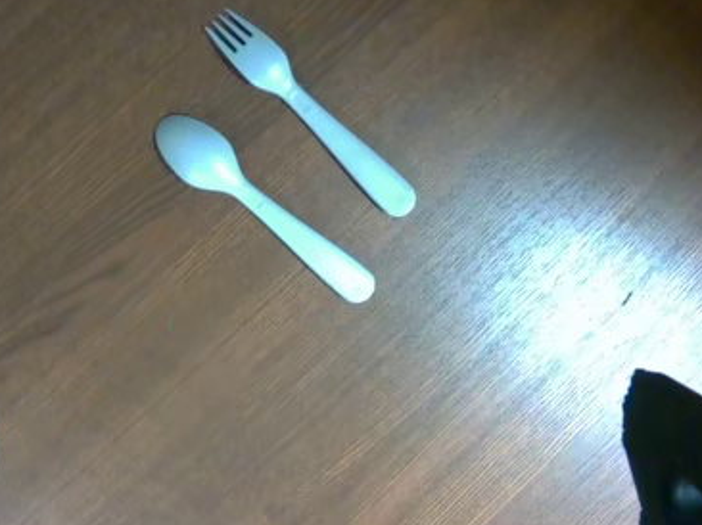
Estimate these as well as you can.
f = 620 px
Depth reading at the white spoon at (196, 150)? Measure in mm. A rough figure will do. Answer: 353 millimetres.
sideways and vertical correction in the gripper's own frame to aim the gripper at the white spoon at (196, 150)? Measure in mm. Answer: 56 millimetres left and 58 millimetres down.
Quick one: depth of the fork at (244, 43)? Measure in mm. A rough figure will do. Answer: 352 millimetres.
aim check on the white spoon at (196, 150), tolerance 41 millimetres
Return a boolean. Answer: False
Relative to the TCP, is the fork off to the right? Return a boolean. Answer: False
